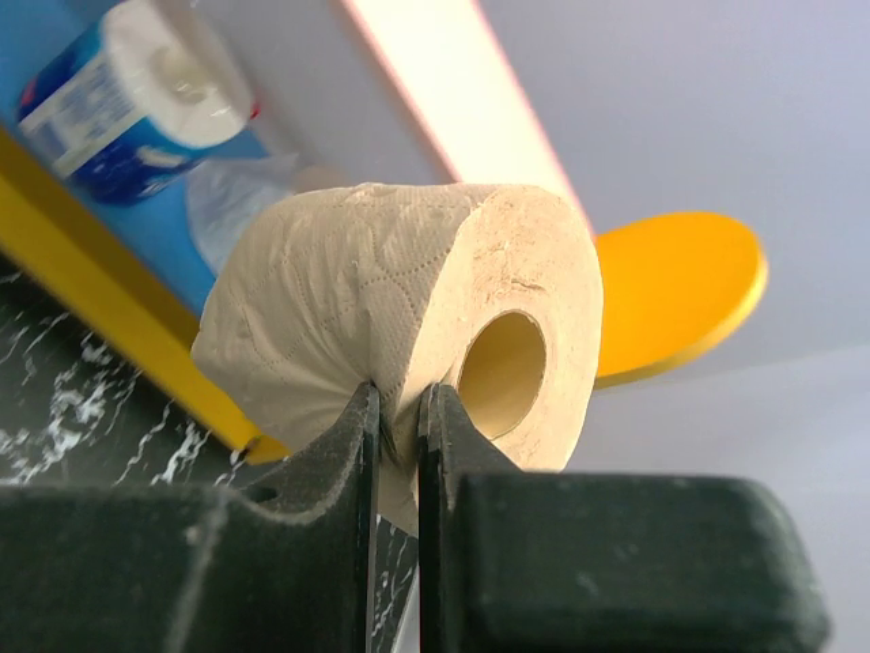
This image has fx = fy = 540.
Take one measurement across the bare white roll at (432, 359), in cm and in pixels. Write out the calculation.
Real size ≈ 14.6 cm
Opposite edges: (195, 359), (597, 359)
Size in the image = 597 - 195 = 402 px
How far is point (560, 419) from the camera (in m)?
0.191
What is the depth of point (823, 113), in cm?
59.0
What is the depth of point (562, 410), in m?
0.190
